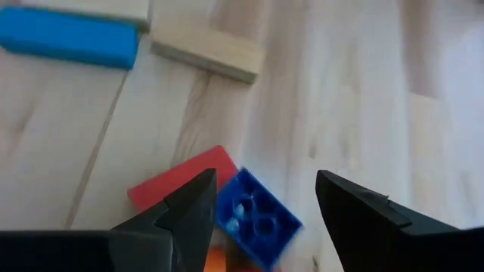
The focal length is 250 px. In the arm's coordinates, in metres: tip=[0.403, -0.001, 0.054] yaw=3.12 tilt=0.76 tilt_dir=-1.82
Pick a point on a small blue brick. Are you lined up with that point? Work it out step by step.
Small blue brick: at (257, 217)
Spot straight below the gripper: (253, 190)
Gap right in the image ≈ 0.002 m
Gap up in the image ≈ -0.014 m
Image right, in the arm's axes = (cos(yaw), sin(yaw)) = (cos(3.12), sin(3.12)) = (-1.000, 0.022)
Image up, in the arm's axes = (-sin(yaw), cos(yaw)) = (-0.022, -1.000)
Move = gap right × image right + gap up × image up = 0.002 × (-1.000, 0.022) + (-0.014) × (-0.022, -1.000) = (-0.002, 0.014) m
Goal = tip + move = (0.403, -0.001) + (-0.002, 0.014) = (0.401, 0.013) m
Distance to move = √((-0.002)² + 0.014²) = 0.014 m
Lined up (within 0.02 m)? 0.014 < 0.02, so yes
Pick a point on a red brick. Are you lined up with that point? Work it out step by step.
Red brick: at (174, 179)
Spot straight below the gripper: (253, 190)
Gap right in the image ≈ -0.043 m
Gap up in the image ≈ 0.005 m
Image right, in the arm's axes = (cos(yaw), sin(yaw)) = (cos(3.12), sin(3.12)) = (-1.000, 0.022)
Image up, in the arm's axes = (-sin(yaw), cos(yaw)) = (-0.022, -1.000)
Move = gap right × image right + gap up × image up = -0.043 × (-1.000, 0.022) + 0.005 × (-0.022, -1.000) = (0.043, -0.006) m
Goal = tip + move = (0.403, -0.001) + (0.043, -0.006) = (0.446, -0.007) m
Distance to move = √(0.043² + (-0.006)²) = 0.043 m
Lined up (within 0.02 m)? 0.043 ≥ 0.02, so no
